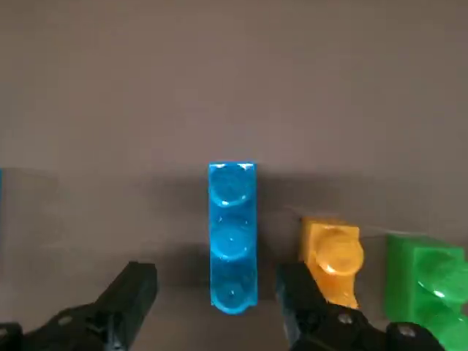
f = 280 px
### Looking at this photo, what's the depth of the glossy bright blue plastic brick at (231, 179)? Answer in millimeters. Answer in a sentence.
Along the camera's viewing axis, the glossy bright blue plastic brick at (231, 179) is 168 mm out.

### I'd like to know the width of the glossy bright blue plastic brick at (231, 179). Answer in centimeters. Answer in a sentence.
A gripper closing on the glossy bright blue plastic brick at (231, 179) needs an opening of about 2.8 cm.

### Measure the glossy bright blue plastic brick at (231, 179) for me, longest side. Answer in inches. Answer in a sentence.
The physical length of the glossy bright blue plastic brick at (231, 179) comes to roughly 3.6 in.

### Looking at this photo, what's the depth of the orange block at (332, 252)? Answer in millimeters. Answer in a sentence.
The orange block at (332, 252) is at a depth of 166 mm.

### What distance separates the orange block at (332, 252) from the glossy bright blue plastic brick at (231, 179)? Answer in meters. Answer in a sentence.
The direct distance between the orange block at (332, 252) and the glossy bright blue plastic brick at (231, 179) works out to 0.073 m.

